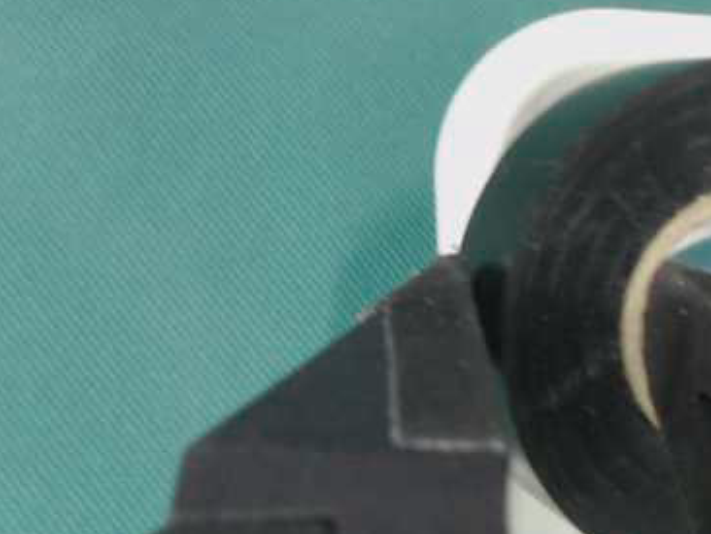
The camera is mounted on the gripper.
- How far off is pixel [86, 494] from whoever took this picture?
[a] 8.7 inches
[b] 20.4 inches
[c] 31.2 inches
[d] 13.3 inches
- a
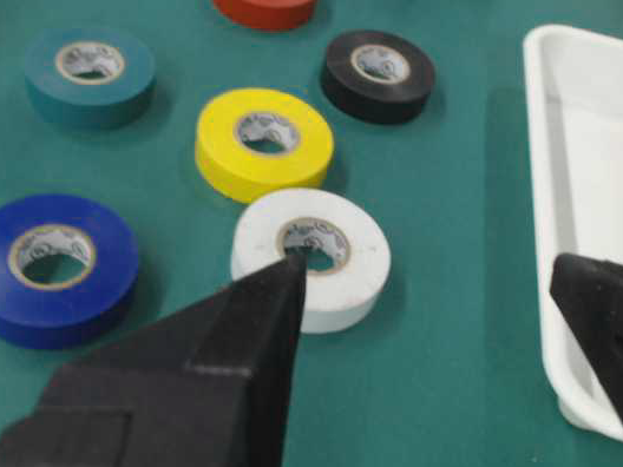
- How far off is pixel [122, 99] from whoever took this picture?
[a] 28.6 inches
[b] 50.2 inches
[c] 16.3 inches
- c
